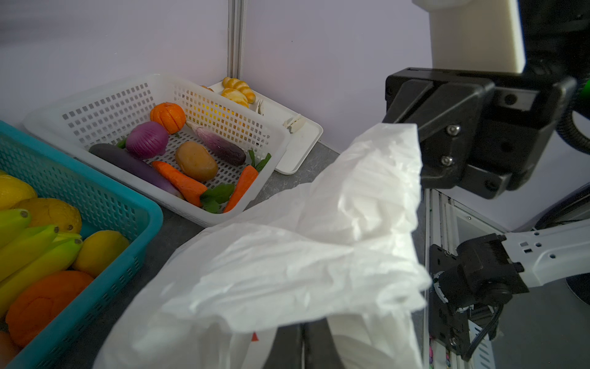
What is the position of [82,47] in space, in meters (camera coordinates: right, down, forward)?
(-0.388, -0.224, 0.370)

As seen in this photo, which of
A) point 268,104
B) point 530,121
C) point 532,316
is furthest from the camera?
point 268,104

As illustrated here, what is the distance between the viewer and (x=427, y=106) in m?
0.126

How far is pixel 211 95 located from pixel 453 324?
641 mm

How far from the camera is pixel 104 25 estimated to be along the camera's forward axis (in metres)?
0.382

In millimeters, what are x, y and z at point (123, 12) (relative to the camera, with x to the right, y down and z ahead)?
(-338, -303, 397)

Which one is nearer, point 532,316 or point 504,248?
point 504,248

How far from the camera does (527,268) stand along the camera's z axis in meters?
0.298

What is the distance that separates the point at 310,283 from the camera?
0.230 feet

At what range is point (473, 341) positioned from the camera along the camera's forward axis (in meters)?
0.355

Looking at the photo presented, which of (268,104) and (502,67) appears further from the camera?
(268,104)

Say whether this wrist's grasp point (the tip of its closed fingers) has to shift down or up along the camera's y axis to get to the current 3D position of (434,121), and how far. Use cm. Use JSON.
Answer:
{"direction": "up", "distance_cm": 8.3}

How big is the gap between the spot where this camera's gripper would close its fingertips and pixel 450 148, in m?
0.126

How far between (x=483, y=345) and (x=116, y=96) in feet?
2.679

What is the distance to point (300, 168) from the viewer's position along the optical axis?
54.9 cm

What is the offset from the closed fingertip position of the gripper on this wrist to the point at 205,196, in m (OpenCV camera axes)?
(-0.167, -0.025, 0.280)

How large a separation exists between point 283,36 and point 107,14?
1.296 feet

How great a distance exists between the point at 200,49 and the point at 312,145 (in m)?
0.407

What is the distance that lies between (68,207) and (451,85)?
45.5 cm

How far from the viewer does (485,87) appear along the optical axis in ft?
0.378

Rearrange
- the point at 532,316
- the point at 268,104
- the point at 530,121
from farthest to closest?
the point at 268,104, the point at 532,316, the point at 530,121

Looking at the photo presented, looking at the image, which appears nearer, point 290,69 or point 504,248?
point 504,248

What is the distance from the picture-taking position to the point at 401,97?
0.467ft

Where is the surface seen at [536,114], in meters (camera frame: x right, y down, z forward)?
(0.131, -0.034, 0.113)

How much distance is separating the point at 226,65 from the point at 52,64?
0.431 m

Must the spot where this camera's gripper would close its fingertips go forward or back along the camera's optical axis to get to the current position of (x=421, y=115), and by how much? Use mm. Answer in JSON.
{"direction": "forward", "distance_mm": 30}

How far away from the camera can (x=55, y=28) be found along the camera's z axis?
33.3cm
